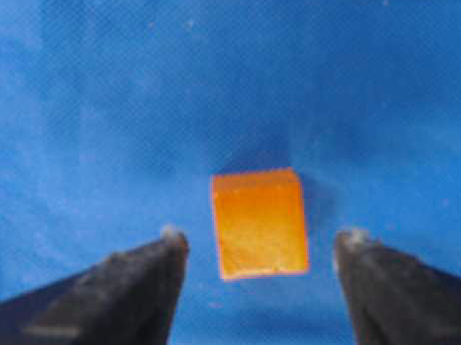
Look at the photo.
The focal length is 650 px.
the small orange cube block at <259, 220> real width	2.5 centimeters
